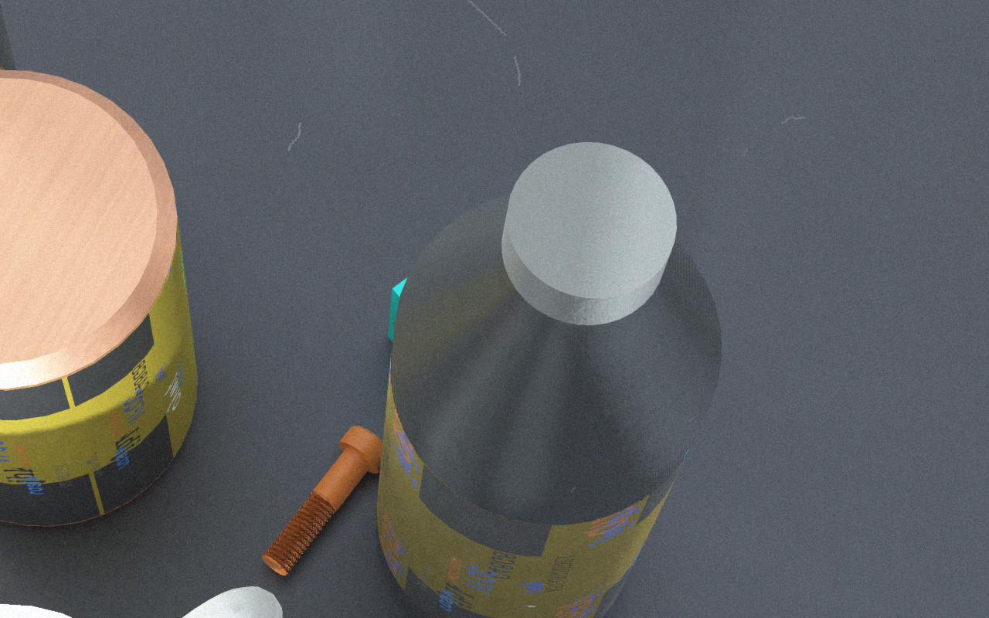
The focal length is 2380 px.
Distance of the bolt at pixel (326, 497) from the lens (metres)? I'd estimate 0.589 m.
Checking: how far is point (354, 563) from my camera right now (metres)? I'd say 0.593 m.
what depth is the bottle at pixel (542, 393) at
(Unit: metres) Roughly 0.443 m.
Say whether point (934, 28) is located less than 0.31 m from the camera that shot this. No
